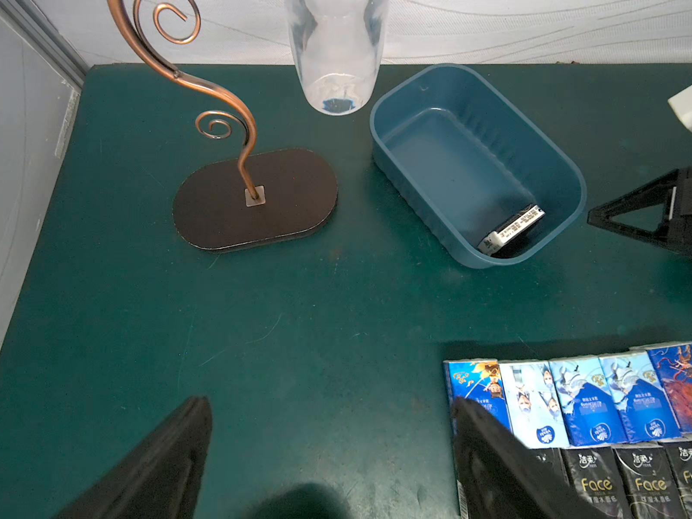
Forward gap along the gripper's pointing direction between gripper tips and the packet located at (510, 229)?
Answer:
Approximately 24.3cm
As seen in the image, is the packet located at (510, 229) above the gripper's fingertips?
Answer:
Yes
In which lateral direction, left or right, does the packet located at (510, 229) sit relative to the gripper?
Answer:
Right
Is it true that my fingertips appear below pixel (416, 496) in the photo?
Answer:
No
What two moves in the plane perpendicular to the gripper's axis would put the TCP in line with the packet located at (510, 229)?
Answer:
Right by 20.4cm, down by 4.0cm
